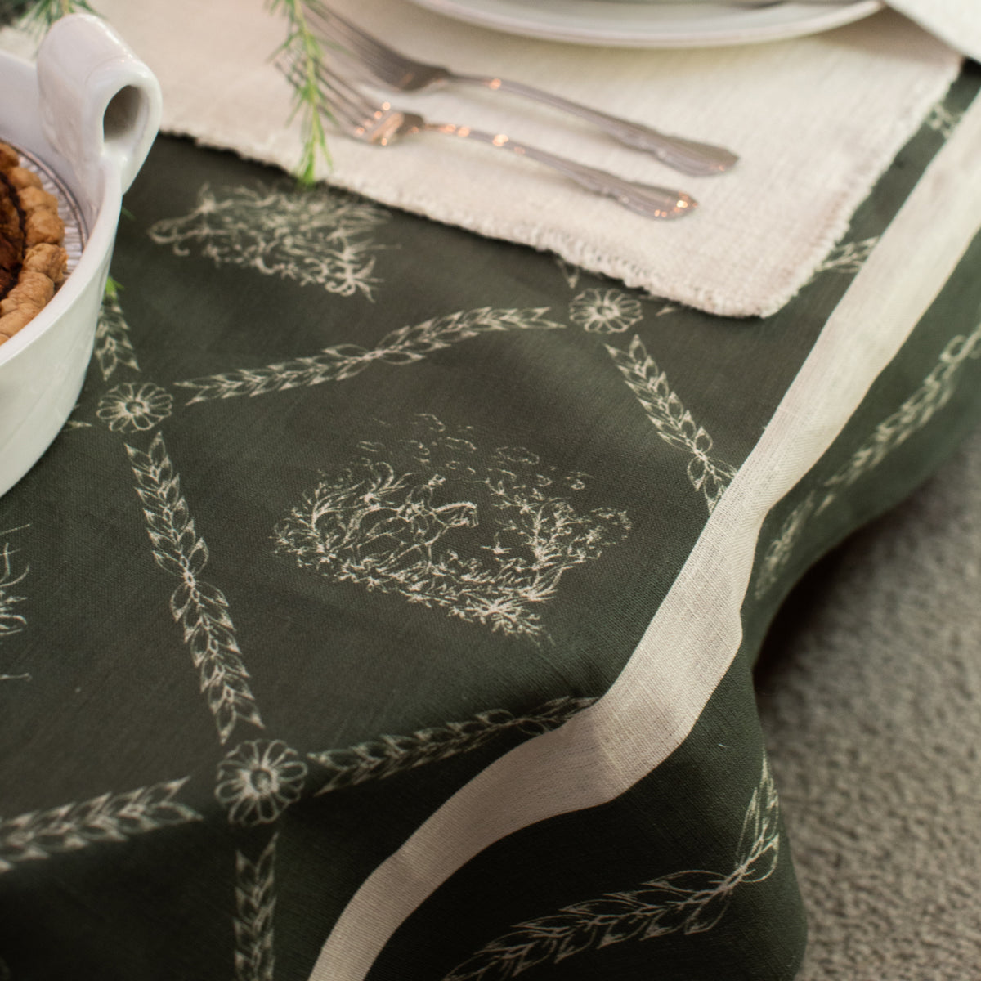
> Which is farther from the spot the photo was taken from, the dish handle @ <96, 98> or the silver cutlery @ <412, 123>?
silver cutlery
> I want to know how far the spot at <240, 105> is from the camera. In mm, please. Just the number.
567
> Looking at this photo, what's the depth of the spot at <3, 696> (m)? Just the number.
0.384
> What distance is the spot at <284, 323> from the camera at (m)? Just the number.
0.482
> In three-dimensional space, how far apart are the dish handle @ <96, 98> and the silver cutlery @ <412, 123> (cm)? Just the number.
18.8
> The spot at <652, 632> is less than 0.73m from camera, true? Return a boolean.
True
